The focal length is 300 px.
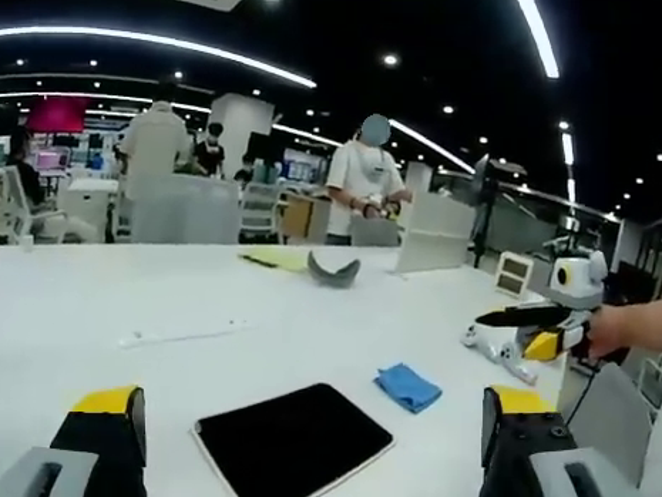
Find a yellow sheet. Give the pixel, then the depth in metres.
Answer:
(278,258), 1.109 metres

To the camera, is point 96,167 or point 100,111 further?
point 100,111

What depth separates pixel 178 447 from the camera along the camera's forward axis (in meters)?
0.261

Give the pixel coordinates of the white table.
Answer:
(47, 352)

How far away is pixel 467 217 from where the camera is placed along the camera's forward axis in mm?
1589

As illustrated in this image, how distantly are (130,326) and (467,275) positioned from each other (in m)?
1.594

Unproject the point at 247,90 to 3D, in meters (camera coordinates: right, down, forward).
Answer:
(-1.670, -3.285, 5.439)

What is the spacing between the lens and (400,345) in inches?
25.60

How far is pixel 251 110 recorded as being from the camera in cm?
560.4

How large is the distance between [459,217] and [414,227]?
424mm

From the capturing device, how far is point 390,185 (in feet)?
6.093

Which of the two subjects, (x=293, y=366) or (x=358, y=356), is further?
(x=358, y=356)

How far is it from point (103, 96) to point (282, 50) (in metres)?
4.397

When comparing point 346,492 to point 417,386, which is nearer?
point 346,492

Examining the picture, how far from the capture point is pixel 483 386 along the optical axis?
1.717 feet

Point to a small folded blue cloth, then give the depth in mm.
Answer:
[409,386], 471 mm

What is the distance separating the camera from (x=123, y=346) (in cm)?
39.8

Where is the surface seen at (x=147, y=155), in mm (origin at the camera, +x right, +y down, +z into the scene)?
(-1297, -680, 1793)

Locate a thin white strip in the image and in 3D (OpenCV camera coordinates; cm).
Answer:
(182, 335), at (-27.1, 15.9, 49.1)

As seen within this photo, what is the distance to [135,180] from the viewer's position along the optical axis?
3.042 feet

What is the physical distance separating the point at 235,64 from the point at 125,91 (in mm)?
2708

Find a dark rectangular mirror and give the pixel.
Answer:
(292, 445)
